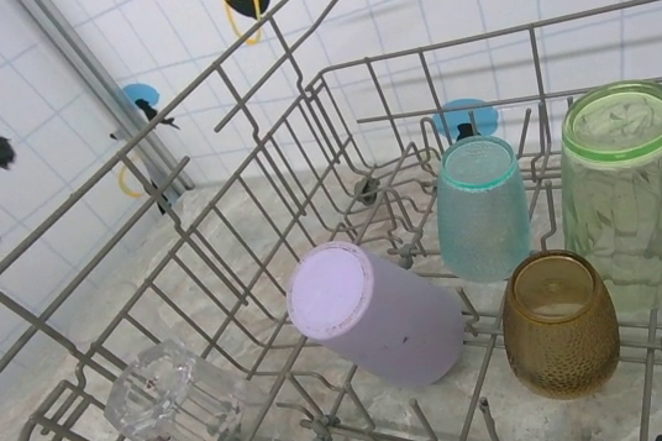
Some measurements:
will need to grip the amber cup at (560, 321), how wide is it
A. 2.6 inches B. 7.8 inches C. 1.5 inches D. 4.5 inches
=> A
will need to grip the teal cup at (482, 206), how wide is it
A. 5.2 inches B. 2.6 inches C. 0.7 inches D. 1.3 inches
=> B
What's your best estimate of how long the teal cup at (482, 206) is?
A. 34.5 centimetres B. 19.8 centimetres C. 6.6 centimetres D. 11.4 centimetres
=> D
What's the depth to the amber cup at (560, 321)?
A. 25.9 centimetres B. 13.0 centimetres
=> A
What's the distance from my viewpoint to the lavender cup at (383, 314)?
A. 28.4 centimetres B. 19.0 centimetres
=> A
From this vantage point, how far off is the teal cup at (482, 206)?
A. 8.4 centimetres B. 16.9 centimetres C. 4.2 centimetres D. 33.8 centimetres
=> D
